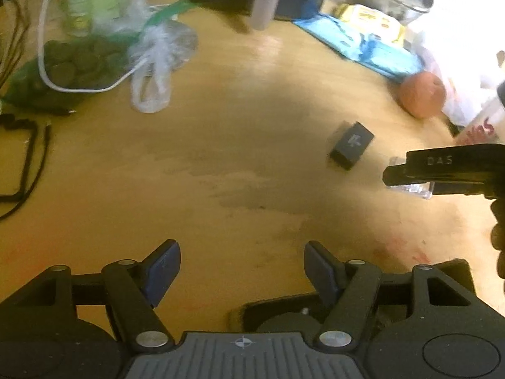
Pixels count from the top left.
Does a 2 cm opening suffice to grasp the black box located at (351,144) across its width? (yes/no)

No

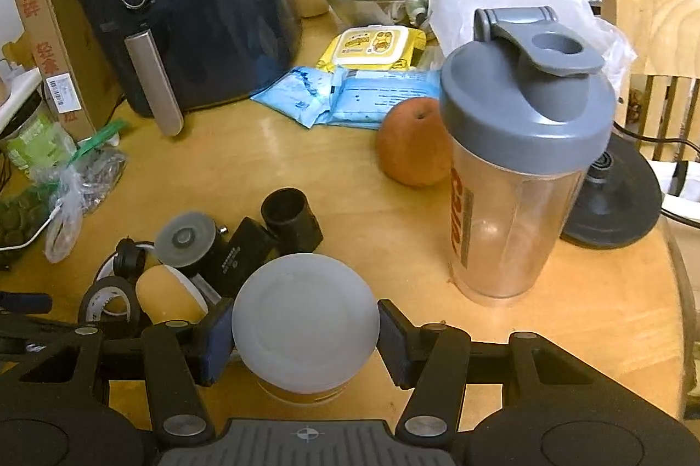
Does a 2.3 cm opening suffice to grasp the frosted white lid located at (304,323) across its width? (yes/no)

No

